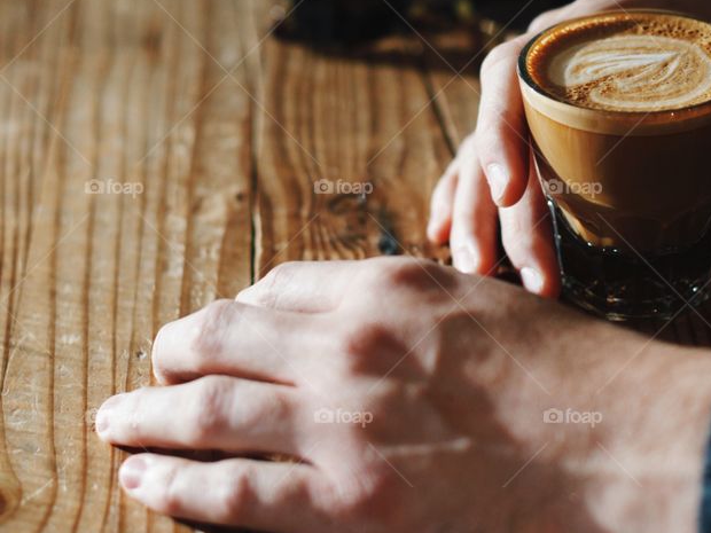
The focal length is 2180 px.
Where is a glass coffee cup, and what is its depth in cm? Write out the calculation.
Location: (637, 153)
Endpoints: (637, 9), (639, 318)
Size in the image = √((639 − 637)² + (318 − 9)²) = 309 px
Real size ≈ 10.1 cm
Depth = focal length × real size ÷ size in the image = 2180 × 10.1 ÷ 309 = 71.3 cm
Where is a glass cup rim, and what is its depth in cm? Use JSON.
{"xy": [643, 115], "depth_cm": 67.9}
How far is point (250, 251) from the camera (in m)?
0.766
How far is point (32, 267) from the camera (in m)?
0.764
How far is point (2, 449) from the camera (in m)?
0.676
